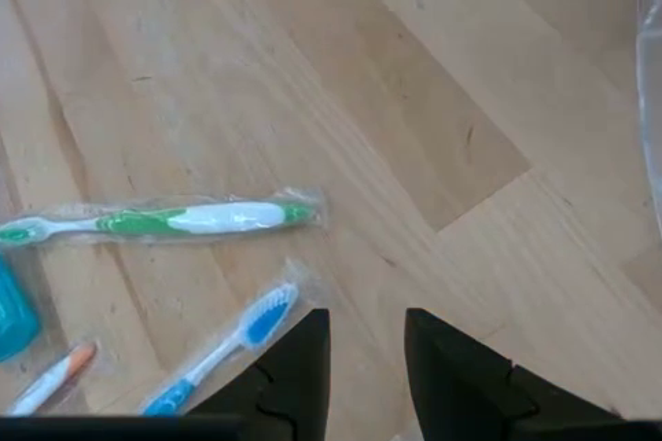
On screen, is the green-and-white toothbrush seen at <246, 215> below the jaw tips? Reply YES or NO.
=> NO
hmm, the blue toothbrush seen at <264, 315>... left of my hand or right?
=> left
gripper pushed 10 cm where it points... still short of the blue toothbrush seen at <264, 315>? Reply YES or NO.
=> NO
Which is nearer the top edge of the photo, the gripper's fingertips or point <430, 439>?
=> the gripper's fingertips
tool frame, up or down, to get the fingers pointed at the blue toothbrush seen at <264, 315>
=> down
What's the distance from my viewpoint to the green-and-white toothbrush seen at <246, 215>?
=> about 20.8 cm
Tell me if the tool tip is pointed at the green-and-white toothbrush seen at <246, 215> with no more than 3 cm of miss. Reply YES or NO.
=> NO
